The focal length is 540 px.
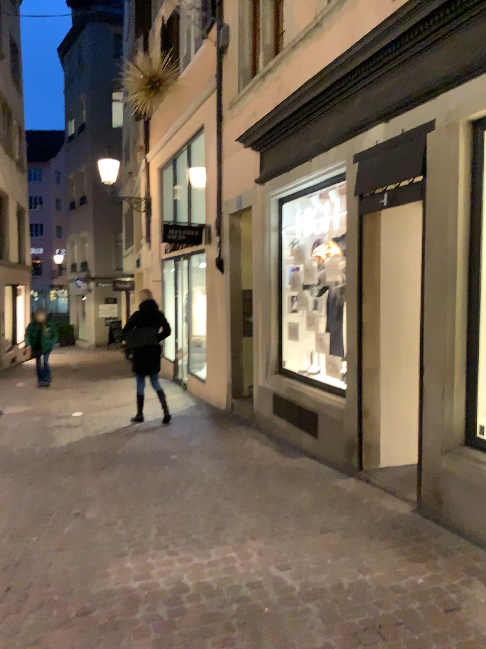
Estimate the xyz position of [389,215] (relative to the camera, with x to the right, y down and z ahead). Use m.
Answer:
(1.20, -0.83, 4.37)

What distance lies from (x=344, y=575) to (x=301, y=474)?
5.65 ft

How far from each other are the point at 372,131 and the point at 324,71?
26.5 inches

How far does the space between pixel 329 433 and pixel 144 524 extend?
1.94m

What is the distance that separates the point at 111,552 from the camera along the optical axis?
310cm

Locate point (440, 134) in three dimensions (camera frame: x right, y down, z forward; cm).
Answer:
(122, -112, 331)

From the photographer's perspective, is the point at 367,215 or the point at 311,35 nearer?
the point at 367,215

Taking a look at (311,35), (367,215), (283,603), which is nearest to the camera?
(283,603)

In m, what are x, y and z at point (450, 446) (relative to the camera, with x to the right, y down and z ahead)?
(1.30, 0.80, 3.35)

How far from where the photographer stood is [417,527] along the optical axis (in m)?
3.30

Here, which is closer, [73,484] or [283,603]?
[283,603]

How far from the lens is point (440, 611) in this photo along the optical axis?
2.39m

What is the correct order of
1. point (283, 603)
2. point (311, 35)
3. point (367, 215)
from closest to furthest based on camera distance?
1. point (283, 603)
2. point (367, 215)
3. point (311, 35)

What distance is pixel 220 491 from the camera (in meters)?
4.08

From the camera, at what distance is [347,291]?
4.29 metres

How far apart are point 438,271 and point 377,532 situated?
1633 mm

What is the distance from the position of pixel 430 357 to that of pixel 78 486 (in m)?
2.87

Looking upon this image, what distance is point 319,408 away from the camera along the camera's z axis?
4.96 meters

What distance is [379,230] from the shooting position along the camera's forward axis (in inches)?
171

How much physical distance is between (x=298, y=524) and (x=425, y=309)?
158 centimetres

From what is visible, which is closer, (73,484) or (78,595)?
(78,595)

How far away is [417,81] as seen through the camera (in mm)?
3484

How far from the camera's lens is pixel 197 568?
2873mm
